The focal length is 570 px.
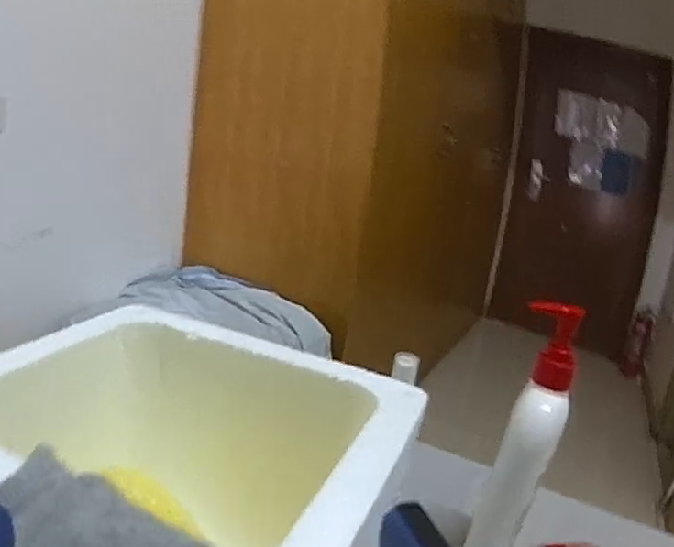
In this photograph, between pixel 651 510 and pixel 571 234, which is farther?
pixel 571 234

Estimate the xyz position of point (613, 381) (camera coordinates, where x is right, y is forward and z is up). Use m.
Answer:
(1.734, 3.129, -0.577)

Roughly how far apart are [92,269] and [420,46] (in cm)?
115.8

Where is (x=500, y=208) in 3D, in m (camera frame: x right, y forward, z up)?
(1.096, 3.627, 0.447)

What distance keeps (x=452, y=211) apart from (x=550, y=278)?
64.76 inches

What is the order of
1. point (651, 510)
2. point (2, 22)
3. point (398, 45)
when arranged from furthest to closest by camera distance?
point (651, 510)
point (398, 45)
point (2, 22)

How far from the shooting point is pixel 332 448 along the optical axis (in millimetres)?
270

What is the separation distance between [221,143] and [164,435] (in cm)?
140.6

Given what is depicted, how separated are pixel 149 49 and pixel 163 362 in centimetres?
135.1

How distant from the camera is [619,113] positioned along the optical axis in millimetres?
3272

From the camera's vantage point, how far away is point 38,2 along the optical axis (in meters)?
1.055

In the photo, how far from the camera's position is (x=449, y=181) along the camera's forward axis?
220.2 centimetres

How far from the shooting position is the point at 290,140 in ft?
4.963

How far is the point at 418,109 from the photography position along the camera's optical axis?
168.0 centimetres

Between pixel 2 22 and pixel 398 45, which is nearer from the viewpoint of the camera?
pixel 2 22

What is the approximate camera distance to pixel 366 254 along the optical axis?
1.536 m

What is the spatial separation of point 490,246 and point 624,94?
4.688 feet

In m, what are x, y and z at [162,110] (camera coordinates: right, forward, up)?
(-0.472, 1.508, 0.477)

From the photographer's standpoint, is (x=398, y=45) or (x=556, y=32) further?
(x=556, y=32)

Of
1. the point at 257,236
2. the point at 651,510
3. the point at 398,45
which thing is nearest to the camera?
the point at 398,45

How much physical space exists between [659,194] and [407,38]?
102.18 inches

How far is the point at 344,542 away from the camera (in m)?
0.151

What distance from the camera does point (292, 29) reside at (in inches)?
57.10
